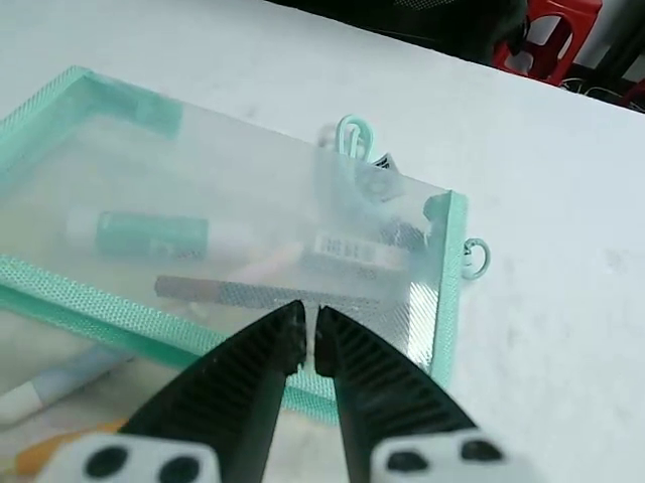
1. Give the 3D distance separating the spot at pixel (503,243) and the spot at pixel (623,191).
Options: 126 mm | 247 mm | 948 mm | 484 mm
126 mm
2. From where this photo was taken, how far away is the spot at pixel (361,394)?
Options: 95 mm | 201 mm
95 mm
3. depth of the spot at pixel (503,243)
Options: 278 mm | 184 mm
278 mm
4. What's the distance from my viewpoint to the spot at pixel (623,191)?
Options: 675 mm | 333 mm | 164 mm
333 mm
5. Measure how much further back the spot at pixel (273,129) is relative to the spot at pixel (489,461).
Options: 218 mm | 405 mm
218 mm
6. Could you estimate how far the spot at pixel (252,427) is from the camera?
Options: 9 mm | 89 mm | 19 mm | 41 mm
89 mm
